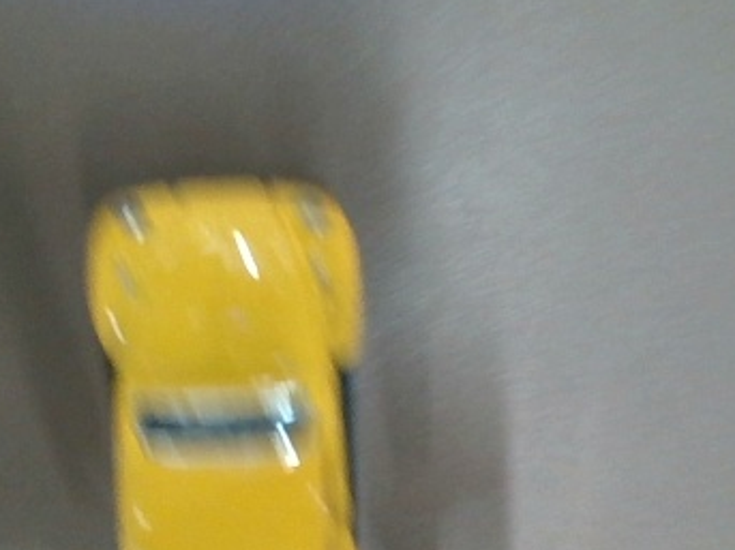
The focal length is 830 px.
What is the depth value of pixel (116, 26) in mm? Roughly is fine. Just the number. 148
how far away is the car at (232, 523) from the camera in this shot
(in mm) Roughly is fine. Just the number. 131
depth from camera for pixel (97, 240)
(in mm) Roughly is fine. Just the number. 136
